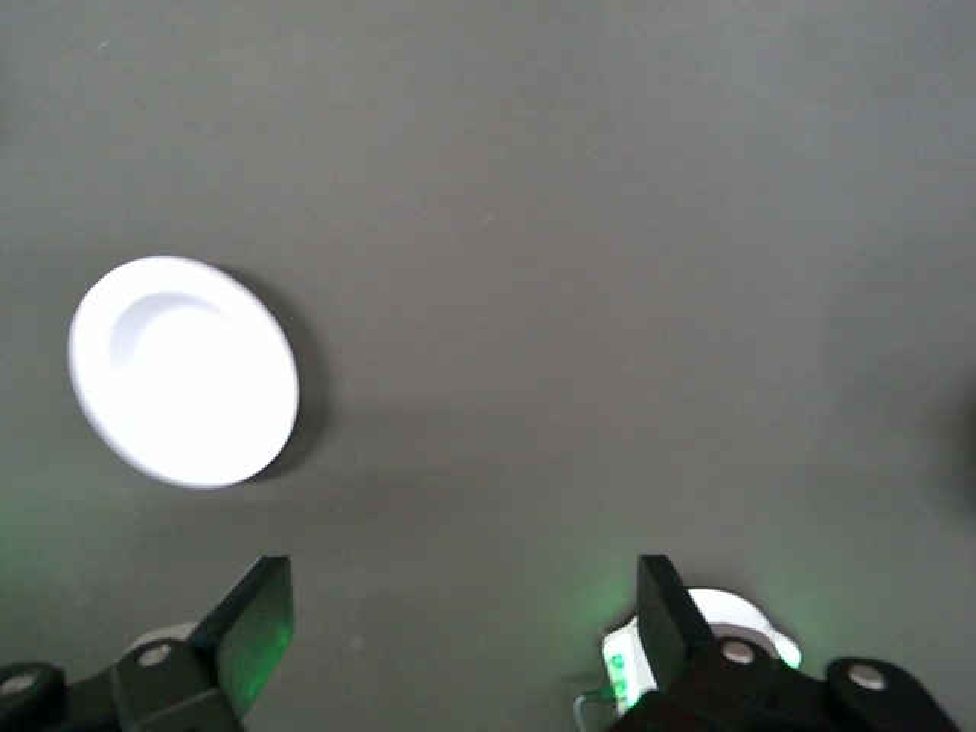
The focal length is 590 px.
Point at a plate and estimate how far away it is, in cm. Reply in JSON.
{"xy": [180, 362], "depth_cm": 56.6}
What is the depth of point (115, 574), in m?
0.668
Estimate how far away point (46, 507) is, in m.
0.653
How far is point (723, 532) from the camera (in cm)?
55.2
